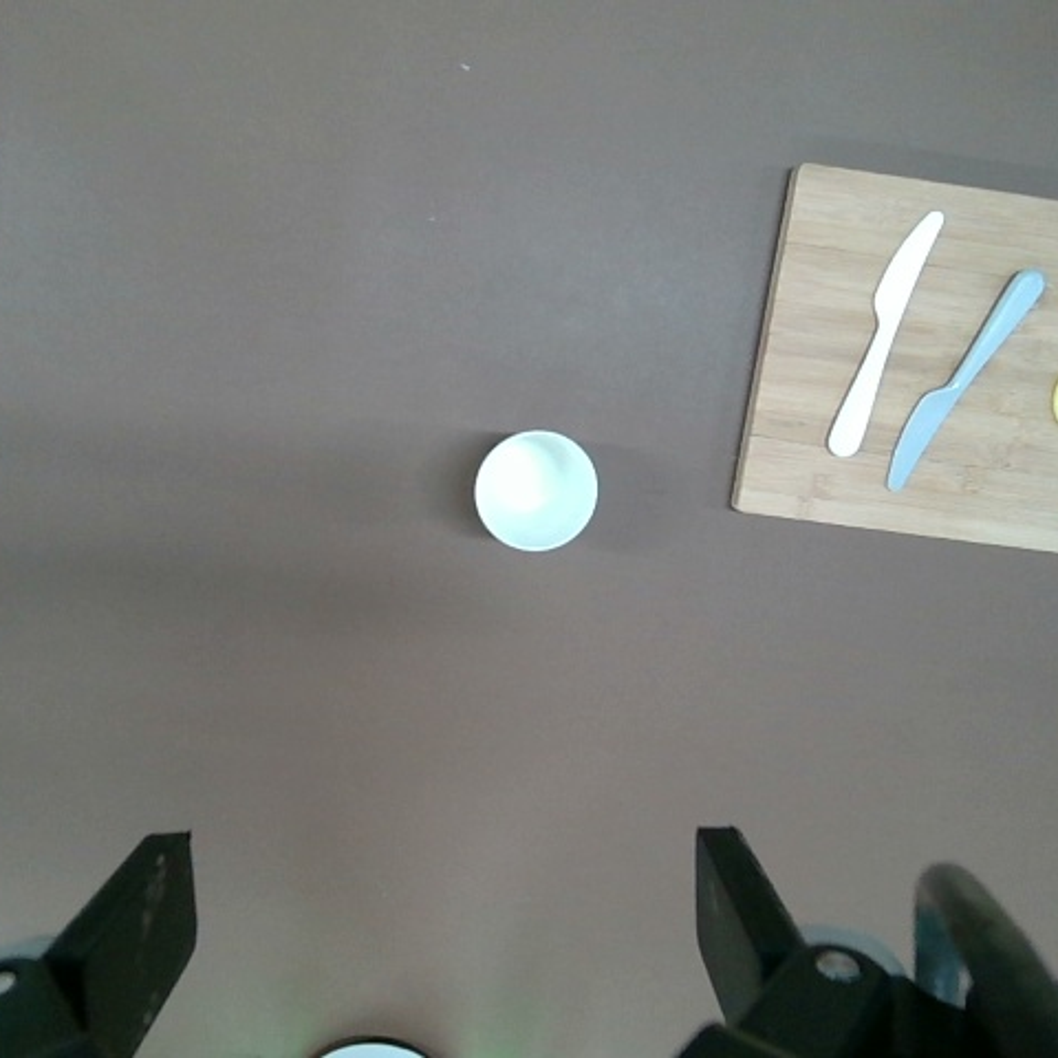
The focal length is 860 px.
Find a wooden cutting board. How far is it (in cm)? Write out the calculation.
Pixel: (1003, 474)
Endpoints: (956, 538), (1006, 195)
Span in the image = sqrt((1006 - 956)^2 + (538 - 195)^2) = 347 px
Physical span: about 23.9 cm
Distance from the camera = focal length * physical span / span in the image = 860 * 23.9 / 347 = 59.2 cm
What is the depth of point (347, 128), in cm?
56.9
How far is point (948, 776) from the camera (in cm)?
66.9
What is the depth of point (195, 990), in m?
0.689
